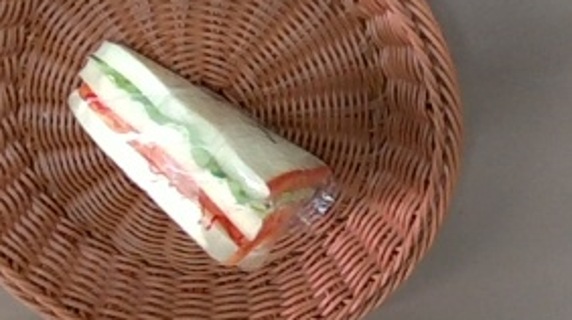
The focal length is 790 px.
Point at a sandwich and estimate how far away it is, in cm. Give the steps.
Location: (201, 154)
Endpoints: (160, 210), (226, 103)
Apparent size = sqrt((226 - 160)**2 + (210 - 103)**2) = 126 px
Real size ~ 6.7 cm
Distance = focal length * real size / apparent size = 790 * 6.7 / 126 = 42.0 cm
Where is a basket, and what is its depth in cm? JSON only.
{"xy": [9, 193], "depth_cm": 46.6}
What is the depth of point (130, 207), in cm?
48.4
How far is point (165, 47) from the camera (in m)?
0.449
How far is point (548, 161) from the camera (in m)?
0.492
